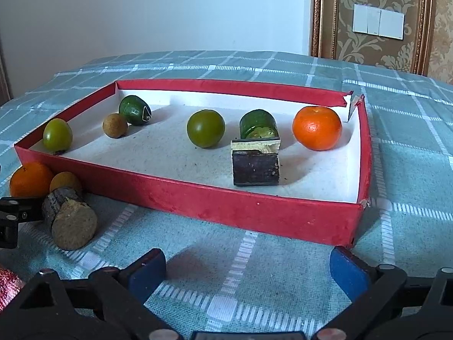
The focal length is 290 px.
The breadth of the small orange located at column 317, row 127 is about 1.8 inches.
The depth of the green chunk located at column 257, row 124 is 9.3 inches.
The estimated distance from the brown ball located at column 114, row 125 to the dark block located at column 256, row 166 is 6.5 inches.
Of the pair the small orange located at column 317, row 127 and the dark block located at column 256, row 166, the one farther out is the small orange.
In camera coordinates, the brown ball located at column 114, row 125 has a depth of 10.5 inches.
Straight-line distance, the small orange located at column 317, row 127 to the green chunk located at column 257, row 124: 2.0 inches.
